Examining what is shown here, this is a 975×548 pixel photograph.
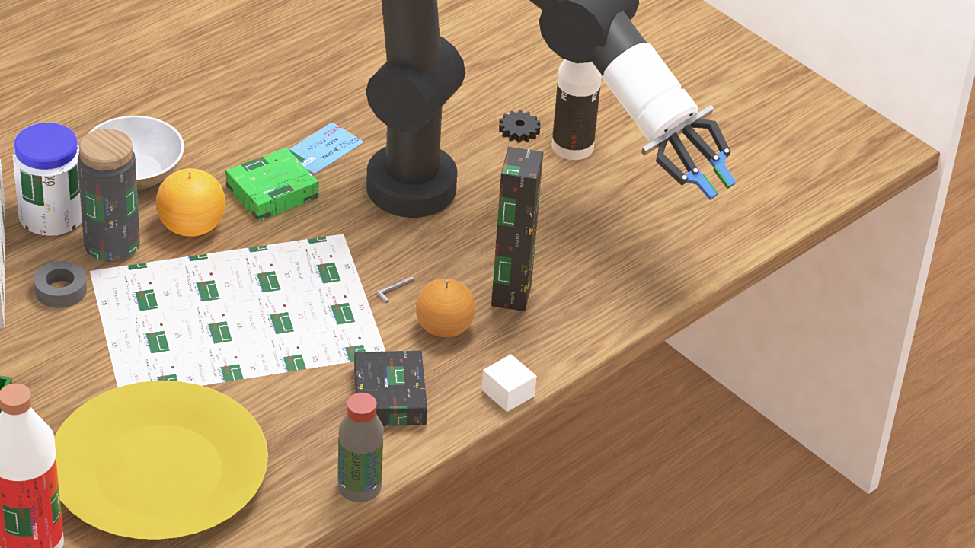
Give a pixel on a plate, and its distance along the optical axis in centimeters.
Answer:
[159, 460], 257.5 centimeters

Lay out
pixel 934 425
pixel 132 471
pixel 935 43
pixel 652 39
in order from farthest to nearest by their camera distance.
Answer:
1. pixel 934 425
2. pixel 652 39
3. pixel 935 43
4. pixel 132 471

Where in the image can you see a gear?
(519, 126)

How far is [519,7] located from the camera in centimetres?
321.5

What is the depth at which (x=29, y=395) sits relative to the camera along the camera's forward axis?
234.4cm

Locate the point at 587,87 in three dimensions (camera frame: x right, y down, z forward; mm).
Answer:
(119, -222, 2913)

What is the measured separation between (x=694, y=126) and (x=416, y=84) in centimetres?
31.7

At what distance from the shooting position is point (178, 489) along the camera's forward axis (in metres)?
2.545

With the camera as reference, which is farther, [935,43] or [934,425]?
[934,425]

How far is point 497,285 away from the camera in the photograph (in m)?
2.760

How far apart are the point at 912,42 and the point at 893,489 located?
2.459 ft

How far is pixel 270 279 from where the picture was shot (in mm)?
2797

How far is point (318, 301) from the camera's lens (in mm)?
2774

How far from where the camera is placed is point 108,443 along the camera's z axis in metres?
2.588

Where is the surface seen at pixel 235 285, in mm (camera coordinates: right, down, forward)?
(-286, 13, 2787)

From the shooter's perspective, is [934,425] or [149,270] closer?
[149,270]

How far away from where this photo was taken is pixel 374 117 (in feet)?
9.931

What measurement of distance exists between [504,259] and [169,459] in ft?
1.446

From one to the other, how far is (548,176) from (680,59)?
0.988 feet
